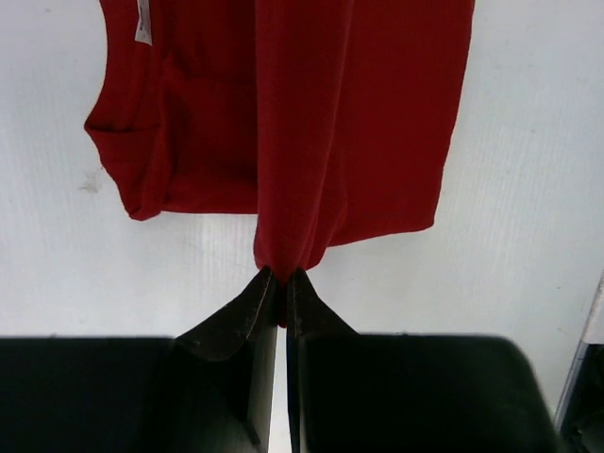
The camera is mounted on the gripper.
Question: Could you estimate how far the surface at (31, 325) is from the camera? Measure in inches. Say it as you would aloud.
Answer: Eleven inches.

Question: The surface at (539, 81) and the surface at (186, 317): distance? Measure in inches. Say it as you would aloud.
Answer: Thirteen inches.

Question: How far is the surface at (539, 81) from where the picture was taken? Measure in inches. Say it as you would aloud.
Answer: Eleven inches.

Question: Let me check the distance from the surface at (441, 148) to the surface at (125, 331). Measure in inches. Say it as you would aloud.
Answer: Eleven inches.

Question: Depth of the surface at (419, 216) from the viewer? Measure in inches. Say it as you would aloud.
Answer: Eleven inches.

